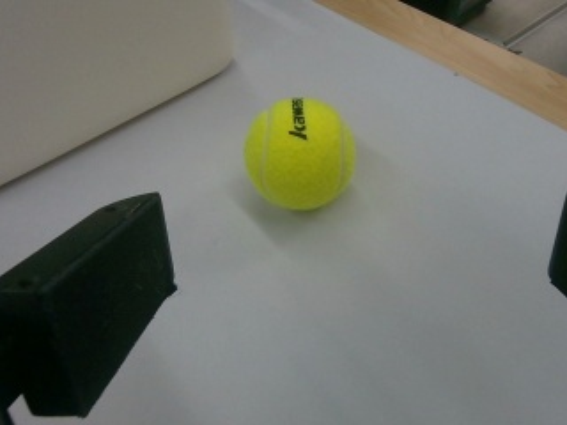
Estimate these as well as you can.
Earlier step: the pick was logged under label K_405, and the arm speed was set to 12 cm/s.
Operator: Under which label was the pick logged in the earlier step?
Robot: Label K_405
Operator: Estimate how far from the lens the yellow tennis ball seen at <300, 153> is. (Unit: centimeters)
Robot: 20.4
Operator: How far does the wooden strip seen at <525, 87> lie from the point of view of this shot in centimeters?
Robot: 36.2
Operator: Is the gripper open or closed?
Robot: The gripper is open.
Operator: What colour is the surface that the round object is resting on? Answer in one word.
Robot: White
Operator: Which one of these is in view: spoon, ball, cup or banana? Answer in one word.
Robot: Ball
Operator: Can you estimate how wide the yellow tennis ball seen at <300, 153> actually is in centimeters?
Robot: 6.2
